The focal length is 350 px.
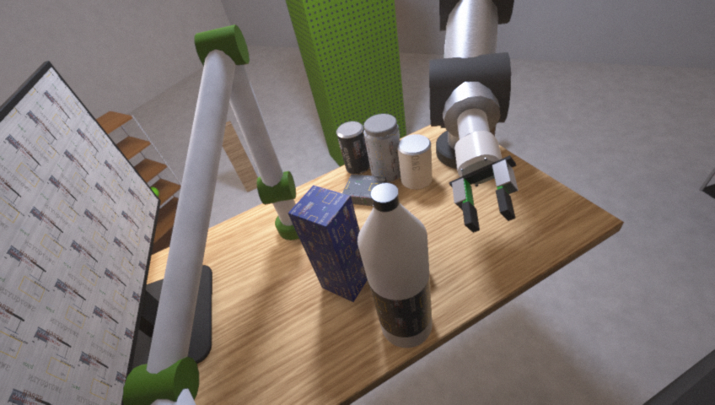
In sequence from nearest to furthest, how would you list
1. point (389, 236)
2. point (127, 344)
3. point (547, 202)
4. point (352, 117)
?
1. point (389, 236)
2. point (127, 344)
3. point (547, 202)
4. point (352, 117)

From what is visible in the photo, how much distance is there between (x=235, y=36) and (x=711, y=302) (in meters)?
1.788

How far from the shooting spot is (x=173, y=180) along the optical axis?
2.478 m

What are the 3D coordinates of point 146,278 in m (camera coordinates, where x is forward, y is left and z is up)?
(0.650, 0.391, -0.141)

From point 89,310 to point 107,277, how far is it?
0.071 meters

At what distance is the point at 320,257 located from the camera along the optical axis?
58.3cm

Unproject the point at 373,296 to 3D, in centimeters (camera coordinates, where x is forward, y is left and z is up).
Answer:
(49.9, -2.3, -13.4)

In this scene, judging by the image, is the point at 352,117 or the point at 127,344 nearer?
the point at 127,344

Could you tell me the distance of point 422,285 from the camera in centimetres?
46.2

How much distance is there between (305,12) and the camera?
4.994 feet

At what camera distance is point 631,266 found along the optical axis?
1447 mm

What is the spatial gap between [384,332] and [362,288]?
107 millimetres

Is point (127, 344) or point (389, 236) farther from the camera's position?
point (127, 344)

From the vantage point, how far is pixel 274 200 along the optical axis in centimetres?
70.5

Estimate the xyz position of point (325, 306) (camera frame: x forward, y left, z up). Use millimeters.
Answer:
(652, 60, -194)

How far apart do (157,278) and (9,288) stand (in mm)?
400

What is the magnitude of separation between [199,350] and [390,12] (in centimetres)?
166.2

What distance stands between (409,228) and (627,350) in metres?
1.310

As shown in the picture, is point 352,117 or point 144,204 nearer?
point 144,204

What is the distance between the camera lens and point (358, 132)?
2.702 feet

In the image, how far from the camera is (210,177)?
0.499 meters

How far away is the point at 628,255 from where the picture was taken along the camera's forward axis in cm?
148.3

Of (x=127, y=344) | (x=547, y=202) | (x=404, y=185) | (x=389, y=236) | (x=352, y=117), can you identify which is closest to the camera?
(x=389, y=236)
